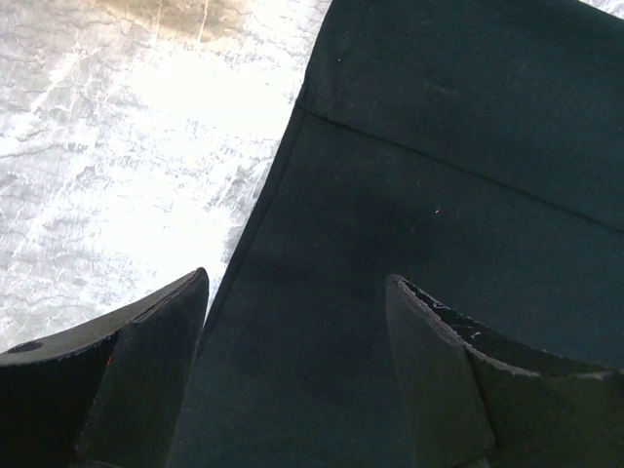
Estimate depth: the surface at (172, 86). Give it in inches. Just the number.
8.1
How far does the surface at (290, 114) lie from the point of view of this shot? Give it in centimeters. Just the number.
21.4
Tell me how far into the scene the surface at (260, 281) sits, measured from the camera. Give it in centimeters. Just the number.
23.1
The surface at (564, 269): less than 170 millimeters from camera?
No.
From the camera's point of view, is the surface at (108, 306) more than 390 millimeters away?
No.
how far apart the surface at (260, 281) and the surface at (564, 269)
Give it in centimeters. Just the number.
19.5
